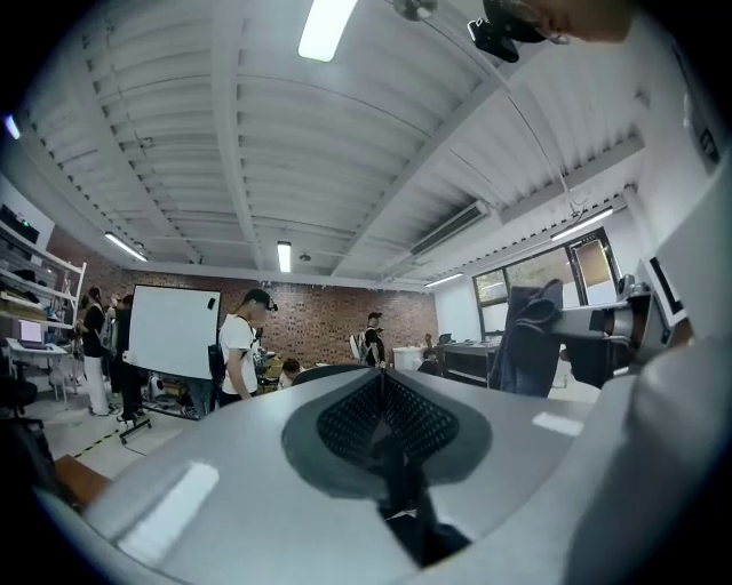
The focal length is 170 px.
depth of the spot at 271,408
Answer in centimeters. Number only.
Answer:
6.2
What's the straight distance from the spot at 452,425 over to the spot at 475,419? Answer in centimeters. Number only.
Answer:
1.0
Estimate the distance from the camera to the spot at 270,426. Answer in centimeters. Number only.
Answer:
5.1
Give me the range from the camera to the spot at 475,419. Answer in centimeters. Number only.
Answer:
5.2
